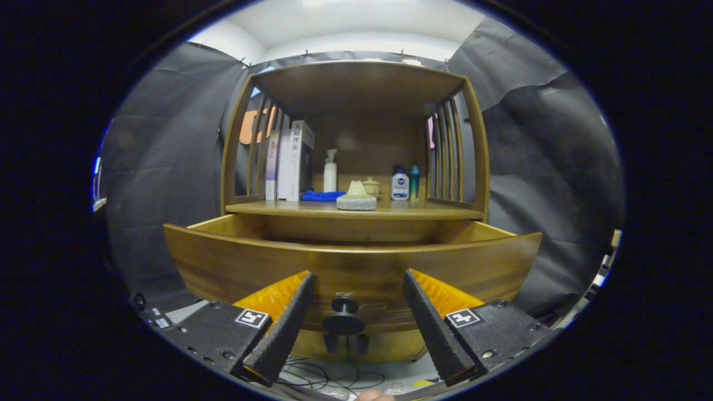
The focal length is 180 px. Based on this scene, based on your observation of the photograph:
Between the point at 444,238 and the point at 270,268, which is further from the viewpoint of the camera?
the point at 444,238

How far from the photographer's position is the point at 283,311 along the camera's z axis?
0.250 feet

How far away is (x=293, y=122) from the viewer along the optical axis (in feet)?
1.501

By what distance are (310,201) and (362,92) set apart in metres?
0.392

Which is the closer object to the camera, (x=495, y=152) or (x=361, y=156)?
(x=361, y=156)

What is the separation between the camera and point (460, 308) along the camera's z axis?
7.3cm

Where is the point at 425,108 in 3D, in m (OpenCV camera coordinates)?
(0.212, -0.358, 0.491)

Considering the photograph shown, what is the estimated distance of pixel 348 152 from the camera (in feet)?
2.026

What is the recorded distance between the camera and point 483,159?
28.5 cm

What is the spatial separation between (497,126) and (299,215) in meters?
1.075

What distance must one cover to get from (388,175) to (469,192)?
55.1cm

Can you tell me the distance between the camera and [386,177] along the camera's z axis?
623 mm

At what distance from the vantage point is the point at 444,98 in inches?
15.51

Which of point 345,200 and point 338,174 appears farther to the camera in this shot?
point 338,174

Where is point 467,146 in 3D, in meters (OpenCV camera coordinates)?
(0.621, -0.380, 0.867)

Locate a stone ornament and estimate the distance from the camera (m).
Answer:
[357,197], 0.305 m

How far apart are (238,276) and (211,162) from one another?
1116mm

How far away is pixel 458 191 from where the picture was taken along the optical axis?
397 mm
